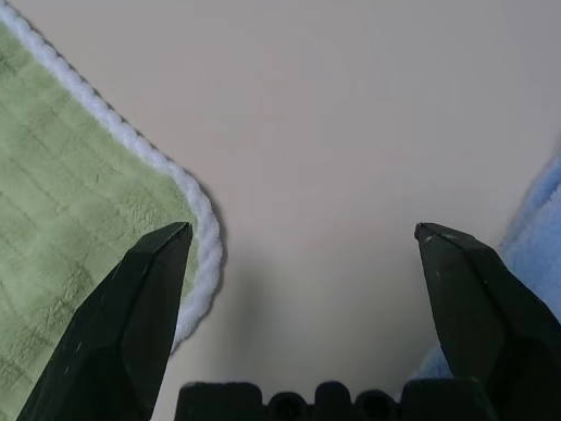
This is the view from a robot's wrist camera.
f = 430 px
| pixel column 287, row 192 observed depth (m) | 0.186 |
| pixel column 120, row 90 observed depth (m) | 0.193 |
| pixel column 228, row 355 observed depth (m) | 0.161 |
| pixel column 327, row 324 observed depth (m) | 0.169 |
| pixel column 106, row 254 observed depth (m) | 0.167 |
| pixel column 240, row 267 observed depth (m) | 0.173 |
